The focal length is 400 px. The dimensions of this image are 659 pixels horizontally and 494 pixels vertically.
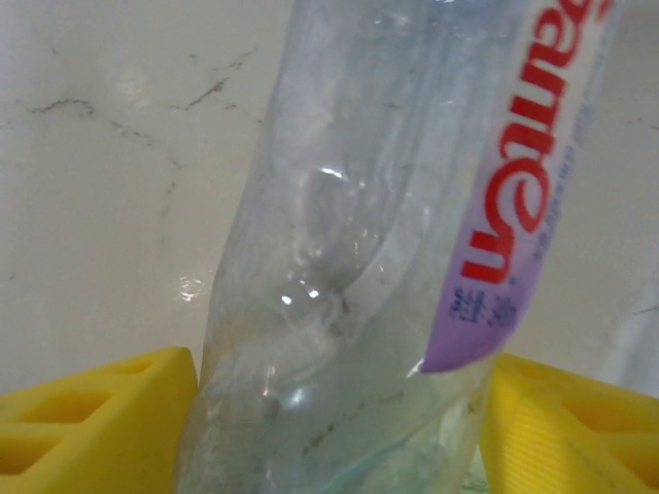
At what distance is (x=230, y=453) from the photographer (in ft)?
0.254

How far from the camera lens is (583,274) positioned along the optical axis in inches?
4.04

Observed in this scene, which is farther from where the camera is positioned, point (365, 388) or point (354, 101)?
point (354, 101)

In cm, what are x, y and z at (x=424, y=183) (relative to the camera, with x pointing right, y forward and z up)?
(2.4, 10.2, 1.6)

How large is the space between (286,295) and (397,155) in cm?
4.6

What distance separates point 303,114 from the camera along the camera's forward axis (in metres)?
0.106

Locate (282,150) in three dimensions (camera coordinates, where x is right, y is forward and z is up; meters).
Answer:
(-0.012, 0.107, 0.025)

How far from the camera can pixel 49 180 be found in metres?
0.114

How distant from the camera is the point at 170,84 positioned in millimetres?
109

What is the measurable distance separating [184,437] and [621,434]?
0.263 ft

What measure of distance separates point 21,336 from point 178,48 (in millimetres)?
95

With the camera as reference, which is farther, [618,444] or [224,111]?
[224,111]

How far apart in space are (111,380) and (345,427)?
0.145 feet

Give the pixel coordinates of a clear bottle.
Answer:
(340, 258)

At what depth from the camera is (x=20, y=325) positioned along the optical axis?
118 mm

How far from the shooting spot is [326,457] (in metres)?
0.072

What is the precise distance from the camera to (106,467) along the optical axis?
6.1 cm
